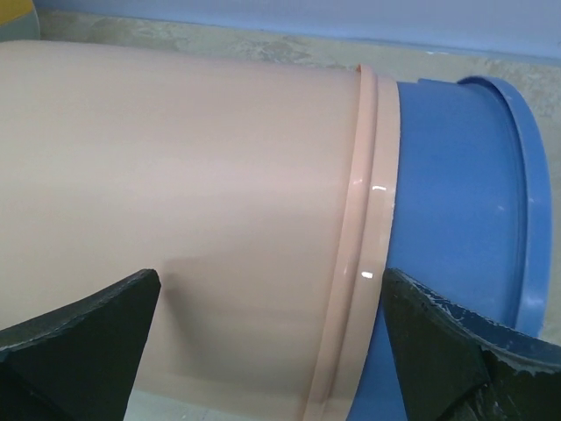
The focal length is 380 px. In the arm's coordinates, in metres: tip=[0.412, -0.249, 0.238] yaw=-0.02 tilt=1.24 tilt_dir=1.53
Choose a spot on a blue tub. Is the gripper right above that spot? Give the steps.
Blue tub: at (471, 239)
Going straight down, the gripper lands at: (270, 276)
Gap right in the picture ≈ 0.079 m
Gap up in the picture ≈ 0.014 m
Picture right, in the arm's axes = (cos(yaw), sin(yaw)) = (cos(-0.02), sin(-0.02)) = (1.000, -0.020)
Picture up, in the arm's axes = (-sin(yaw), cos(yaw)) = (0.020, 1.000)
Move = gap right * picture right + gap up * picture up = 0.079 * (1.000, -0.020) + 0.014 * (0.020, 1.000) = (0.079, 0.012) m
Target = tip + move = (0.412, -0.249) + (0.079, 0.012) = (0.491, -0.237) m
Distance to move = sqrt(0.079^2 + 0.012^2) = 0.080 m
Lined up (within 0.02 m)? 0.080 >= 0.02, so no
